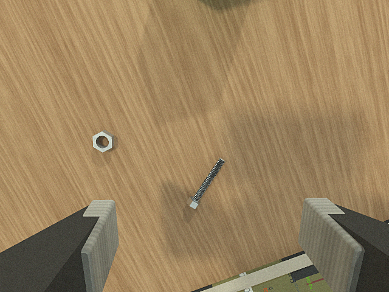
- estimated 3D distance, the nut at (x=99, y=145) to point (x=277, y=54): 101 millimetres
- depth at the bolt at (x=204, y=185): 135 millimetres
- the nut at (x=99, y=145) distance from viewpoint: 126 millimetres
- point (x=5, y=231) depth from viewpoint: 137 millimetres
- point (x=375, y=59) to the bolt at (x=204, y=185) straight line: 105 millimetres
- point (x=184, y=219) camera range: 144 millimetres
- Distance (point (x=184, y=219), point (x=5, y=231)): 105 millimetres
